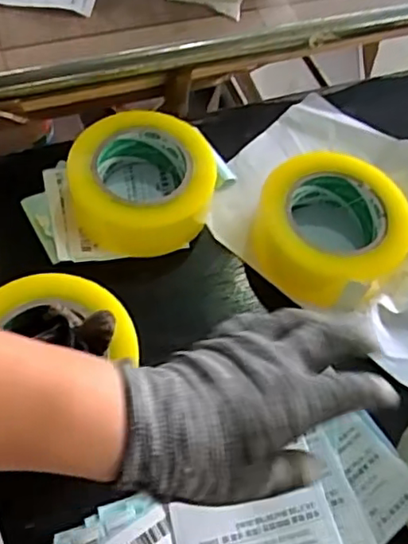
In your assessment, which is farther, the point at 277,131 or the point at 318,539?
the point at 277,131

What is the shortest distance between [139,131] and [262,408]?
291 mm

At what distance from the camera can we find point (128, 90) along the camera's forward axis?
576 mm

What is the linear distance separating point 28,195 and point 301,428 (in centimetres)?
32.3

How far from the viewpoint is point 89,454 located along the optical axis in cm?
29.4

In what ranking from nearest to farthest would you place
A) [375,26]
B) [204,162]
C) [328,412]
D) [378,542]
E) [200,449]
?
[200,449], [328,412], [378,542], [204,162], [375,26]

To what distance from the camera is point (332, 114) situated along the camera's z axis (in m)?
0.592

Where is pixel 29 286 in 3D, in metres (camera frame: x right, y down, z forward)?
(-0.126, 0.010, 0.441)

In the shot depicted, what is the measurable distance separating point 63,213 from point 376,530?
0.331 metres

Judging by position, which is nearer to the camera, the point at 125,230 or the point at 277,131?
the point at 125,230

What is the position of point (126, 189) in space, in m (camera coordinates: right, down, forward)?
(-0.071, -0.075, 0.544)

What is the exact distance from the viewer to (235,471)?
1.022 feet

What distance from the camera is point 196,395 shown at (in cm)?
31.9

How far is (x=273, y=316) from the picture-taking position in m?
0.379

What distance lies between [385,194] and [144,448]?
0.945 ft

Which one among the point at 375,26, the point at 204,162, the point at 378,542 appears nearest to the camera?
the point at 378,542

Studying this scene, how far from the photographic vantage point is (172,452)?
30.2cm

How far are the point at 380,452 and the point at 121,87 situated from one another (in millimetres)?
380

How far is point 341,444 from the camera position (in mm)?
433

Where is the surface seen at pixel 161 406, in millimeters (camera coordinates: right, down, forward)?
(-21, 64, 309)

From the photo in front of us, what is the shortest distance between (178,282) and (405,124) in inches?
11.23

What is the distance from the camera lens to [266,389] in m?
0.325

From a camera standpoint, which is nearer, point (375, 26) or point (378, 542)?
point (378, 542)
